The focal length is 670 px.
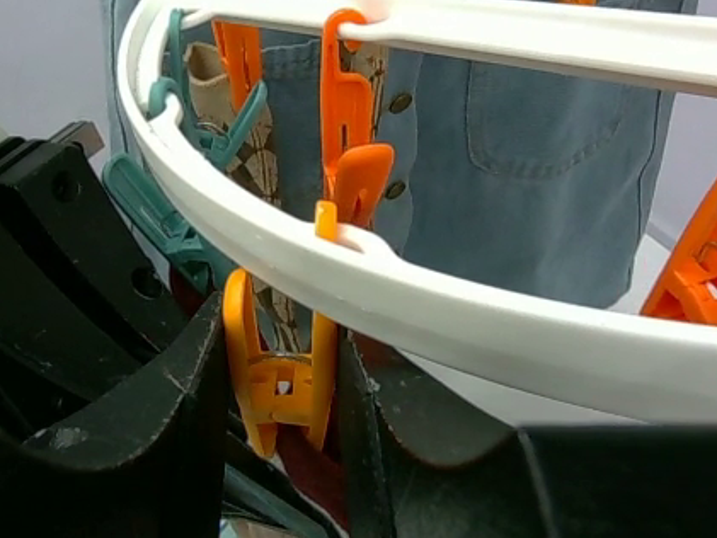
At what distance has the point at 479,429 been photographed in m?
0.080

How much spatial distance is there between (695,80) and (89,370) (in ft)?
0.493

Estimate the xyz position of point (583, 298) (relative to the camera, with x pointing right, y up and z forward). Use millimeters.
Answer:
(197, -25, 614)

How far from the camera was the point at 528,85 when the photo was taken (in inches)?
16.67

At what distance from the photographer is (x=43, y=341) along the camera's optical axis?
0.511ft

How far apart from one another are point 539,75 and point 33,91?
522mm

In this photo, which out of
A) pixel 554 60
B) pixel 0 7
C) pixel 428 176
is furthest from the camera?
pixel 0 7

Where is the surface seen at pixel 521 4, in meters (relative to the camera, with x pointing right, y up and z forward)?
(0.037, 0.060, 0.151)

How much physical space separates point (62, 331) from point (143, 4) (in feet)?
0.355

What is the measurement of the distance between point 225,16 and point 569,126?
12.59 inches

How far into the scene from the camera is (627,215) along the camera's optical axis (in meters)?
0.586

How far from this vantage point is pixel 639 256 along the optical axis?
78.0 centimetres

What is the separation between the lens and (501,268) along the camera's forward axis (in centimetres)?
53.3

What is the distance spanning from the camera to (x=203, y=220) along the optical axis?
0.129 m

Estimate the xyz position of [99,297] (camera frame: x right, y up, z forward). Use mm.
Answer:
(-67, -7, 167)

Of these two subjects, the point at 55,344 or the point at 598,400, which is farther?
the point at 55,344

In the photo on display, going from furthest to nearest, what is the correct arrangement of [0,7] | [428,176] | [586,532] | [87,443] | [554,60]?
[0,7] → [428,176] → [554,60] → [87,443] → [586,532]

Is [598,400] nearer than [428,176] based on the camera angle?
Yes

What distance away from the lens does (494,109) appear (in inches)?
17.02

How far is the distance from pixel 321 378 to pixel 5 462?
99 millimetres

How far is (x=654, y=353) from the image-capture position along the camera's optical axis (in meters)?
0.091

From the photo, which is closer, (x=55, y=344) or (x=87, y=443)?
(x=87, y=443)

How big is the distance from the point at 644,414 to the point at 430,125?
358mm
